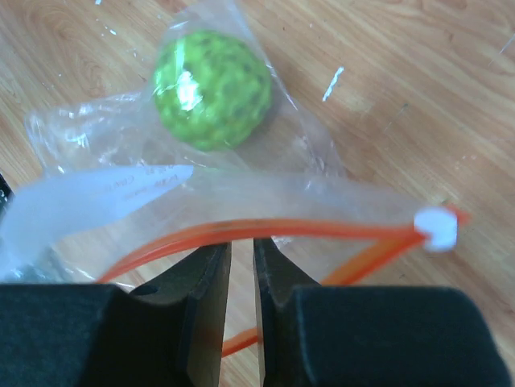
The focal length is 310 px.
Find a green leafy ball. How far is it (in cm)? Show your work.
Position in the image: (212, 89)
Edge pixels: (165, 45), (251, 131)
Apparent span = sqrt((251 - 165)^2 + (131 - 45)^2) = 122 px
True span: about 7.4 cm
Distance = focal length * true span / apparent span = 310 * 7.4 / 122 = 18.8 cm
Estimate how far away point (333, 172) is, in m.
0.220
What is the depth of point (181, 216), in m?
0.260
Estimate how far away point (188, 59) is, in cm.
18.3
